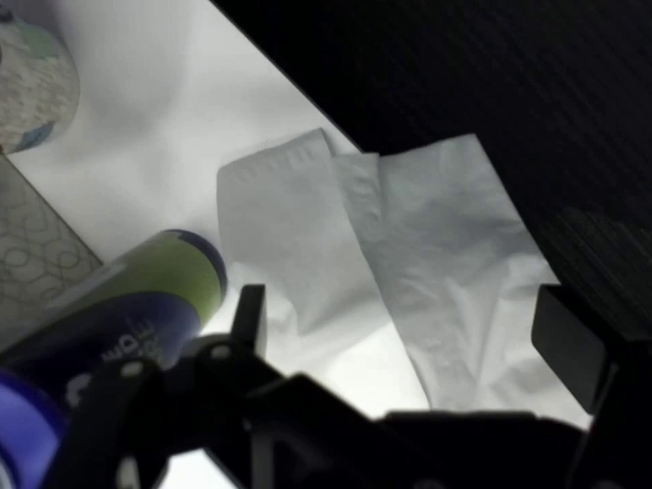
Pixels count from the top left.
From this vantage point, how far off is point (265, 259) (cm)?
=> 20.1cm
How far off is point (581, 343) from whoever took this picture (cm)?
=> 13.7cm
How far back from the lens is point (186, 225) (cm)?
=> 24.9cm
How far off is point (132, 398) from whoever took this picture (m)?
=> 0.096m
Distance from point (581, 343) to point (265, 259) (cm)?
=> 11.5cm
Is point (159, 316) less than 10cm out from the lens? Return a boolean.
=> False
